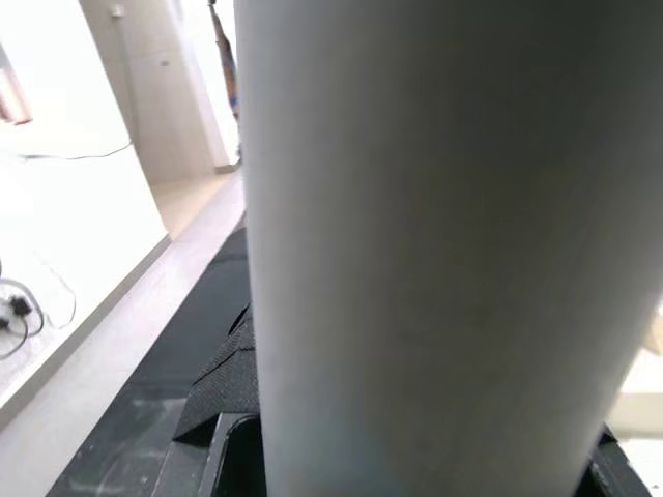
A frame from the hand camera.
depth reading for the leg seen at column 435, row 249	45 mm
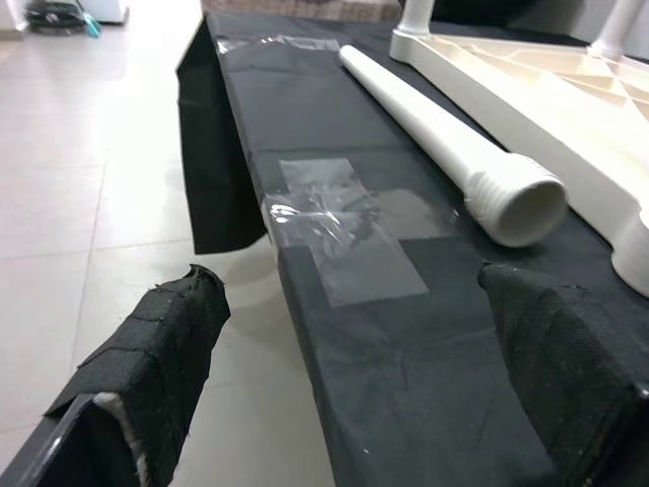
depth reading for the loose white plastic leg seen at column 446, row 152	291 mm
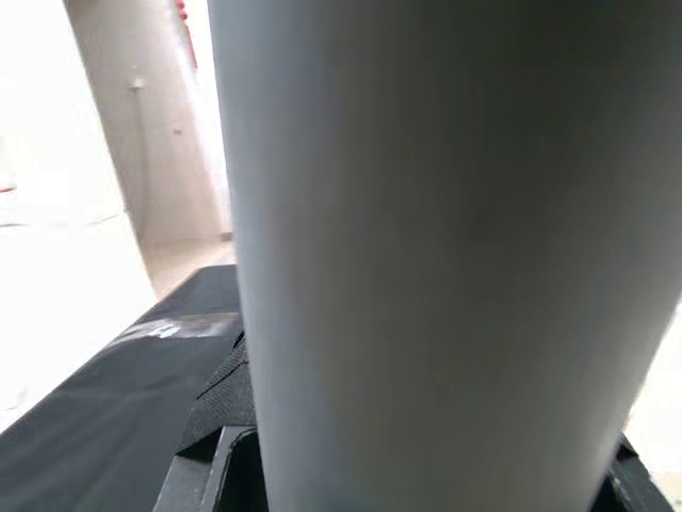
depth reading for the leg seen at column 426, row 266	45 mm
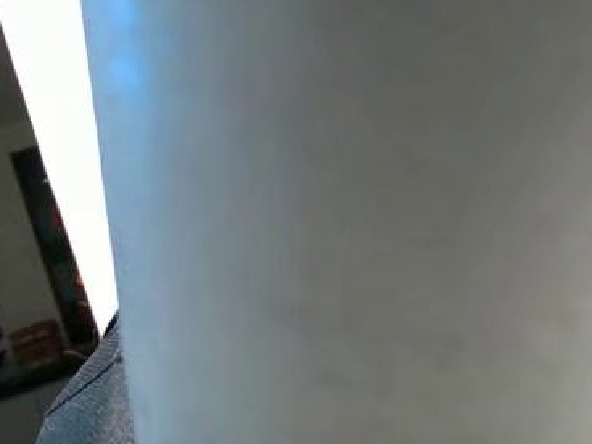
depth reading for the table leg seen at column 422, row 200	46 mm
